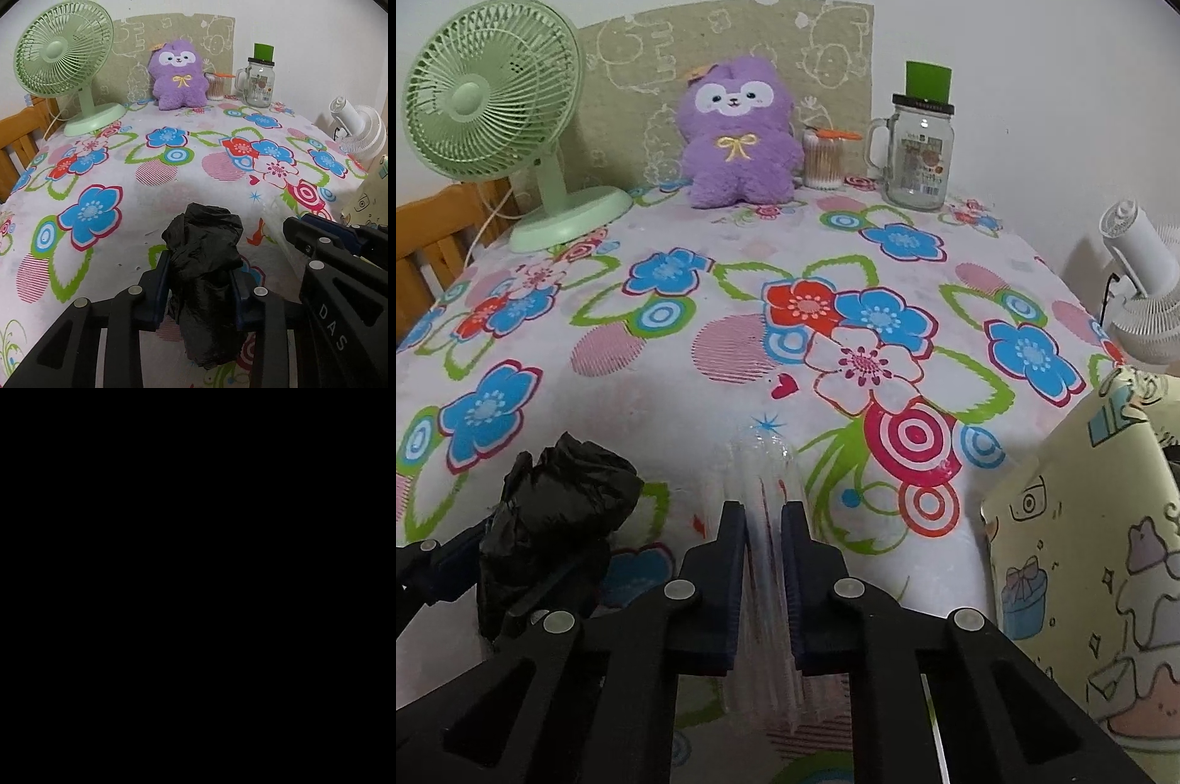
**Tell me the distance from the viewpoint to the spot at <708, 356>. In cm, please. A rough figure will do.**
23 centimetres.

**How far would I have to move to get from the spot at <812, 599> to the spot at <708, 356> in a straight line in cm? A rough figure will do.**
17 centimetres.

**Tell me the distance from the viewpoint to the spot at <578, 319>. In cm, please. A rough figure will do.**
26 centimetres.

**What distance separates the spot at <812, 599> from the camera in cm? A rough figure will do.**
7 centimetres.

**Which has the larger depth value, the spot at <846, 141> or the spot at <556, 389>?**
The spot at <846, 141>.

**What is the depth value of the spot at <994, 222> in cm? A rough figure will do.**
41 centimetres.

**what depth is the spot at <938, 297> at
In cm, please. A rough figure will do.**
27 centimetres.

